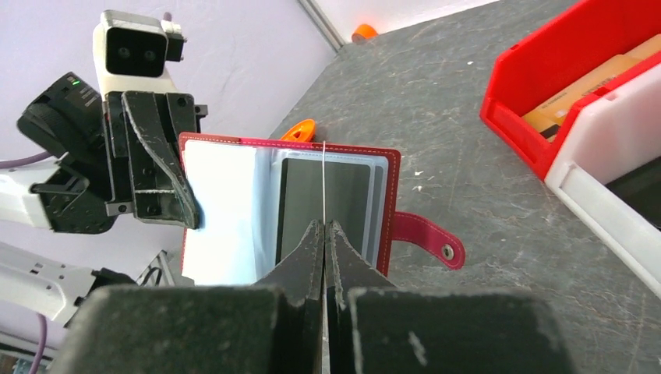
The spot at (238, 89) or the spot at (84, 269): which one is nearer the camera?
(A) the spot at (238, 89)
(B) the spot at (84, 269)
B

Estimate depth: the spot at (206, 280).
(A) 224 millimetres
(B) 405 millimetres
A

the camera and the spot at (645, 320) more than 300 millimetres apart?
(A) Yes
(B) No
B

Could you estimate how far the spot at (273, 206) is from the camera?
(A) 370 millimetres
(B) 693 millimetres
(C) 198 millimetres
C

Guess how far the spot at (548, 128) is from the lens.
(A) 222 millimetres
(B) 325 millimetres
B

